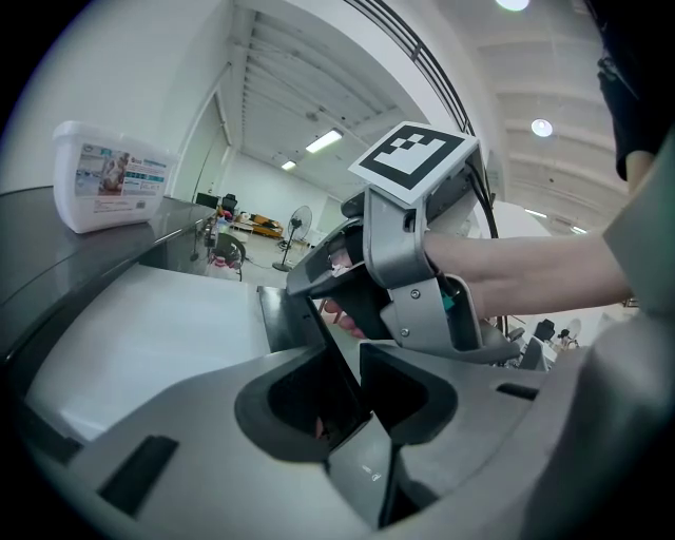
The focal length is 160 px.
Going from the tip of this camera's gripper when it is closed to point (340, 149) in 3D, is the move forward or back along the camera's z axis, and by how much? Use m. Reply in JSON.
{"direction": "forward", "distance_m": 2.712}

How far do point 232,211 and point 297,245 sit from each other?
228.0cm

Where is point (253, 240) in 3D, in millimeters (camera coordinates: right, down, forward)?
(-2429, -746, 4171)

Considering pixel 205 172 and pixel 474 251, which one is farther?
pixel 205 172

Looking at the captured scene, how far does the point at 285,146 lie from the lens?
3.240 metres

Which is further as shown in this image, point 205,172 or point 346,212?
point 205,172

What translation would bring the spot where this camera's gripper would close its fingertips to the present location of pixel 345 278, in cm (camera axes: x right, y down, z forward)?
(-0.3, -4.4, 1.1)

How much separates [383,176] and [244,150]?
18.738 ft

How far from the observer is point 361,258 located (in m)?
0.113

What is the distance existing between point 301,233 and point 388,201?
325.2cm

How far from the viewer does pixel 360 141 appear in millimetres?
2088

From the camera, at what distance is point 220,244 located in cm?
168.8

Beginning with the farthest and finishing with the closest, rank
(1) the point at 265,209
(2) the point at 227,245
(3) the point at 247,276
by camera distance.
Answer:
(1) the point at 265,209 → (3) the point at 247,276 → (2) the point at 227,245

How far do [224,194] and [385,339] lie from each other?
221.51 inches

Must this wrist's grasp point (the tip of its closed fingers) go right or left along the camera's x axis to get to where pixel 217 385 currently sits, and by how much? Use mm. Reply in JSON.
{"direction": "left", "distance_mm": 46}

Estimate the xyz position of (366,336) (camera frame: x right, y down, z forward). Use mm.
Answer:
(26, 68, 146)

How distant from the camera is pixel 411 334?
0.312ft

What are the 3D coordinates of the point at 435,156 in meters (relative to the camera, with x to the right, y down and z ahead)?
(0.062, -0.072, 0.082)

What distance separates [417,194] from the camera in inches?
3.20

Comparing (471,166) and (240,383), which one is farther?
(471,166)

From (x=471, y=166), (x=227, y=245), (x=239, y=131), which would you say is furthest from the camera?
(x=239, y=131)

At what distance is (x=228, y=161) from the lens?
139.58 inches

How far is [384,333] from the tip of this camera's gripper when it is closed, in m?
0.044

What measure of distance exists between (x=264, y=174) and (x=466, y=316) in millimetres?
5576

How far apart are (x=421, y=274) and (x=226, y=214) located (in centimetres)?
521.0

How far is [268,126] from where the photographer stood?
248.4cm

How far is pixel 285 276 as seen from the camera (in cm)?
286.7
